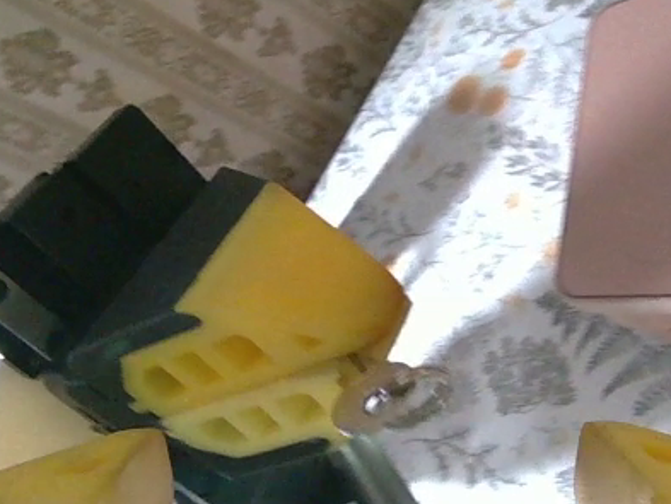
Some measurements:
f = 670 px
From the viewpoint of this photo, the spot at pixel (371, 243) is 61.3 cm away.
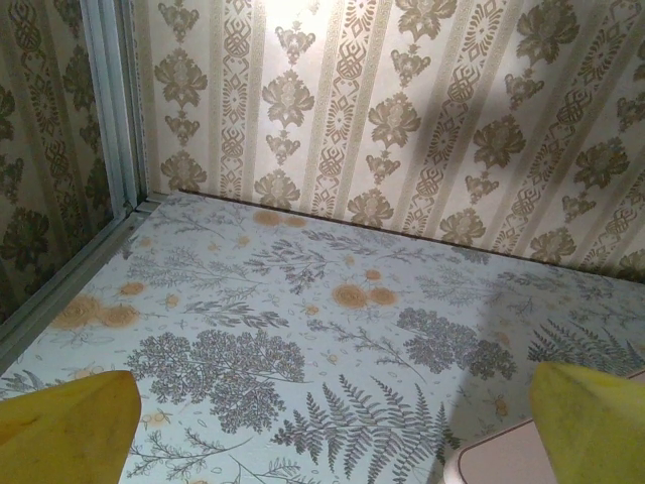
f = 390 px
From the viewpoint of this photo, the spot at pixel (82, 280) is 42.7 cm away.
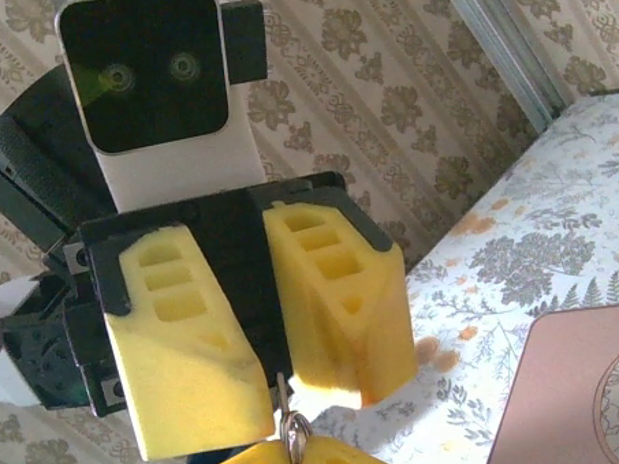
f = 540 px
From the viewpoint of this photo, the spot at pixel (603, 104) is 73.3 cm away.
